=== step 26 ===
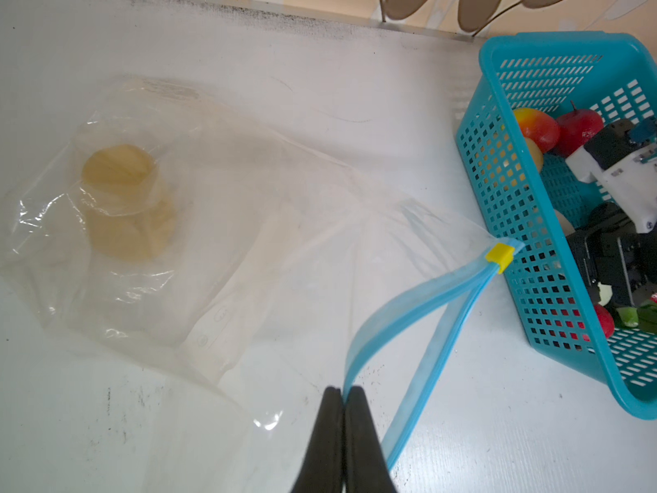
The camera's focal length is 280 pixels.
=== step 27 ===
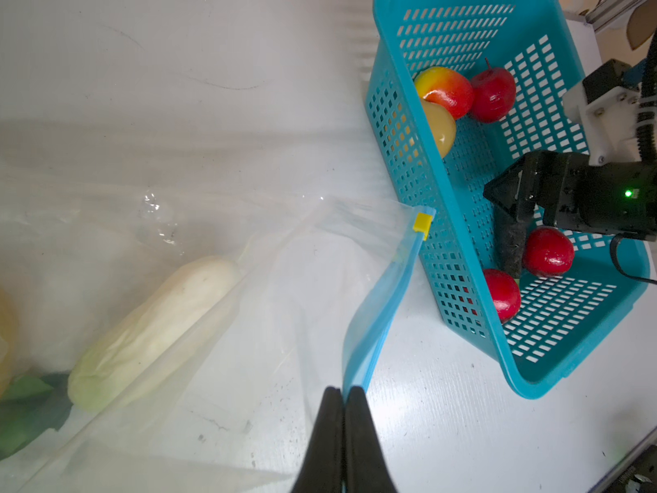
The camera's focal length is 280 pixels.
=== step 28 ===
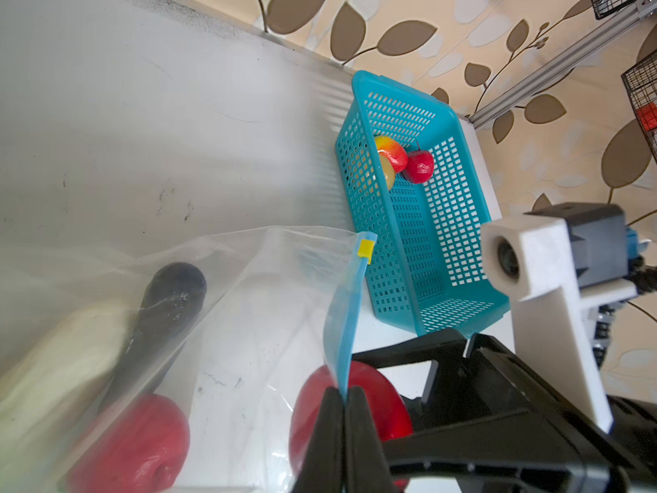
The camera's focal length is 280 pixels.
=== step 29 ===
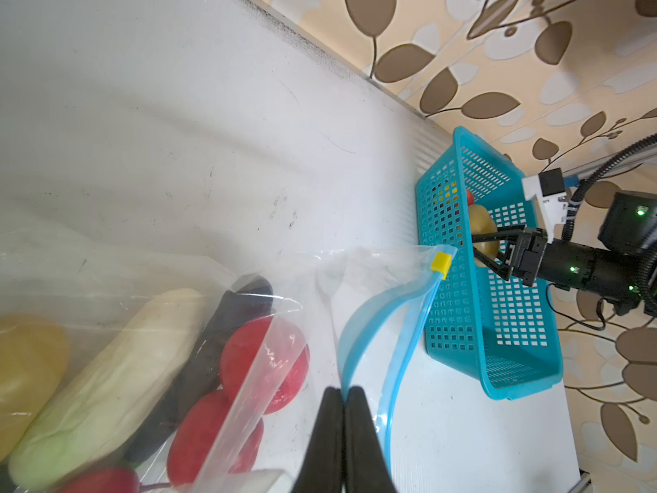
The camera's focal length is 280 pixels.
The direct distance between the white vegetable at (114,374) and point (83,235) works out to eleven centimetres.
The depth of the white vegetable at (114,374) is eighteen centimetres.
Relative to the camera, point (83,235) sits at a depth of twenty-two centimetres.
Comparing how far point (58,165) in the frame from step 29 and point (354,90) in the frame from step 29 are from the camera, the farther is point (354,90) in the frame from step 29.
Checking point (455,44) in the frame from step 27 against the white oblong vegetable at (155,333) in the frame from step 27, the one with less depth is the white oblong vegetable at (155,333) in the frame from step 27.
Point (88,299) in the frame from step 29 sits twenty-two centimetres from the camera.
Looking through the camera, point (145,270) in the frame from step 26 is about twenty-seven centimetres away.
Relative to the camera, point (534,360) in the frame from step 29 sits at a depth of forty-five centimetres.
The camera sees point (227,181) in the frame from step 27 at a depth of twenty-six centimetres.
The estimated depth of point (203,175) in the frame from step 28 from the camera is thirty-two centimetres.
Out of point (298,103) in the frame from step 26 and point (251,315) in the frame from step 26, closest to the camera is point (251,315) in the frame from step 26.
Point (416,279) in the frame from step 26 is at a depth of thirty-one centimetres.
